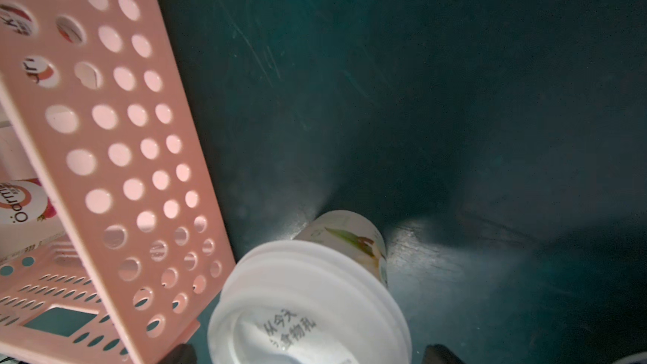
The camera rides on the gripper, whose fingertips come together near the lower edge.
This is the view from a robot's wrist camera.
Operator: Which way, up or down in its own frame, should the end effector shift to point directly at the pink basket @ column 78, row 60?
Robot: up
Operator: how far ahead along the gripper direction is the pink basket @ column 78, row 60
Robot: approx. 4.2 centimeters
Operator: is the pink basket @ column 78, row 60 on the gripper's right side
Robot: no
